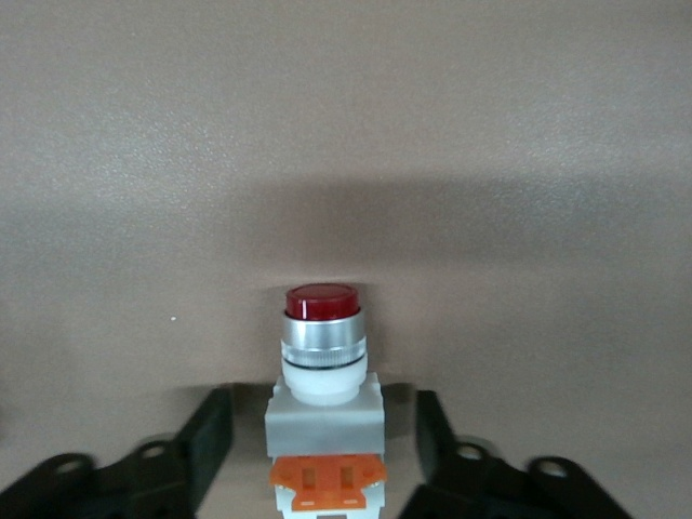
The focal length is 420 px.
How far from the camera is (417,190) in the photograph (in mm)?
145

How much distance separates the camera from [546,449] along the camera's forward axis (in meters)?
0.165

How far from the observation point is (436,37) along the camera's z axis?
137 millimetres

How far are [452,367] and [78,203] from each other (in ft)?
0.474

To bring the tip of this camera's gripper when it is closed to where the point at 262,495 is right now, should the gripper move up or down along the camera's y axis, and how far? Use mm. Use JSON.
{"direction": "down", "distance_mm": 28}

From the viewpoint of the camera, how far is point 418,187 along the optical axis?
0.476 feet

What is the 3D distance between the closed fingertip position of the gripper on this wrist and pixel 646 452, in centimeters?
13.0

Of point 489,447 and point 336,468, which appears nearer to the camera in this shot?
point 336,468

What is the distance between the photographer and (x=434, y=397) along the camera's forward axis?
0.148m

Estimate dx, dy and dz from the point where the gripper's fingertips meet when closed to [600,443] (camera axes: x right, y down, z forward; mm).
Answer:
(110, 9, 1)

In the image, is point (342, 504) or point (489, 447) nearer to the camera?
point (342, 504)

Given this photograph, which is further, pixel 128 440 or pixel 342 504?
pixel 128 440

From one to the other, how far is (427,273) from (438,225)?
0.017 m

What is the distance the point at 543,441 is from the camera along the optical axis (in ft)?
0.539

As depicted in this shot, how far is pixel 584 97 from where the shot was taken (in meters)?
0.142

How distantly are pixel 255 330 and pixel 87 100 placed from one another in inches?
3.72

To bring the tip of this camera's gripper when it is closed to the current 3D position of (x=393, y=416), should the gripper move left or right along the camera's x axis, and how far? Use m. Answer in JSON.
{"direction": "right", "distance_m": 0.027}

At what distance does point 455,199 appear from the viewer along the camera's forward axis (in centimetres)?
14.6

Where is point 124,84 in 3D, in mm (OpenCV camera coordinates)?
(-73, -58, 135)

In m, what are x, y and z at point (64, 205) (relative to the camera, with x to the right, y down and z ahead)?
(-0.097, -0.020, 0.141)

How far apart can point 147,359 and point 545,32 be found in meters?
0.178

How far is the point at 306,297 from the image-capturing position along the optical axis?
0.132 meters

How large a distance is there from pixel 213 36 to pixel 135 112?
36 mm

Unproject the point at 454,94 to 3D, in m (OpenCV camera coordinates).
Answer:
(0.035, -0.057, 0.140)

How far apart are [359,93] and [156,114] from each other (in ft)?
0.221
